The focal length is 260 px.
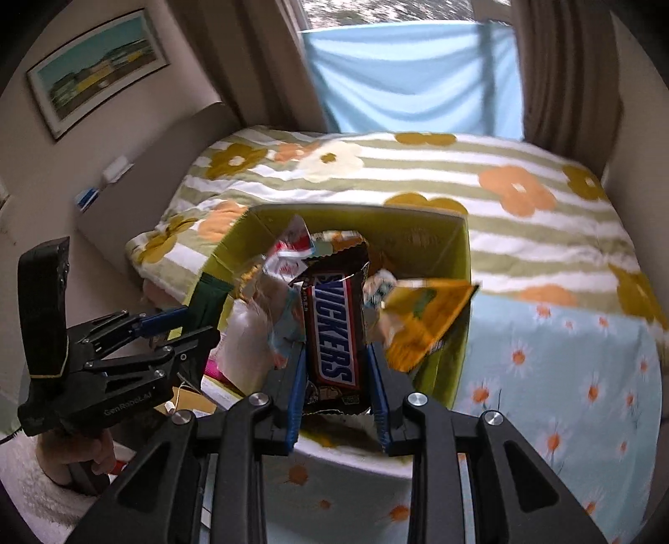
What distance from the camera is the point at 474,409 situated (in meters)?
0.25

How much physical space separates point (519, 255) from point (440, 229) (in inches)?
18.10

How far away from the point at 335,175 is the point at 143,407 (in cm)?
94.1

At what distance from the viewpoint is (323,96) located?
3.873ft

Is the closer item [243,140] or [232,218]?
[232,218]

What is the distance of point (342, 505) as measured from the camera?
0.22m

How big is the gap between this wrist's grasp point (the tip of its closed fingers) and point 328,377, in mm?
26

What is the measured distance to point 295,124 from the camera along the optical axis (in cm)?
129.1

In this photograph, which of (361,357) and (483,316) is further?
(483,316)

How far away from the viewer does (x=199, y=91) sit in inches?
39.48

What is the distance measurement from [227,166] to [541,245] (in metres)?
1.28

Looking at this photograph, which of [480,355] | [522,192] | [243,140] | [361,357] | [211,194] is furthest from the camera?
[243,140]

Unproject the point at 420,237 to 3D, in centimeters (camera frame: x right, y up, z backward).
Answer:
(10.1, 5.8, -29.0)

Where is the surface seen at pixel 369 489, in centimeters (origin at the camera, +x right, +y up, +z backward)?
(3.9, -23.3, -22.4)

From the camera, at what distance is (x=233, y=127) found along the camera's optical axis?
120.6cm

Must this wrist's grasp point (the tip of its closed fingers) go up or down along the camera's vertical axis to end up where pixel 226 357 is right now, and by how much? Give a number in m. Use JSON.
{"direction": "down", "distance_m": 0.043}

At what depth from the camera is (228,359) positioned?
262 millimetres

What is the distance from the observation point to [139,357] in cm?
12.4

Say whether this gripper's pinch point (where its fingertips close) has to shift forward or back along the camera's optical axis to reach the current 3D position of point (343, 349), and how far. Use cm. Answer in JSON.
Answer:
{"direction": "back", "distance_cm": 2.3}

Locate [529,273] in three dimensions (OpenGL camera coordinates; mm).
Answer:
(487, 33, -506)

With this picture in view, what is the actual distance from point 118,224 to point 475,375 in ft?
4.23

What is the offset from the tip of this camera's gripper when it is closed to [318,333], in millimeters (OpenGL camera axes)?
(-8, 16, 20)

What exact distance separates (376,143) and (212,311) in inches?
40.54

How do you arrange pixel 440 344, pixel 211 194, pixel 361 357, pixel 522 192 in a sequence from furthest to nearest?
1. pixel 211 194
2. pixel 522 192
3. pixel 440 344
4. pixel 361 357

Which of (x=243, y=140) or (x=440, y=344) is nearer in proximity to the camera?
(x=440, y=344)

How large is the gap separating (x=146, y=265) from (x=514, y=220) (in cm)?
122.1

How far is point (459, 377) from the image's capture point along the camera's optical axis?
168mm
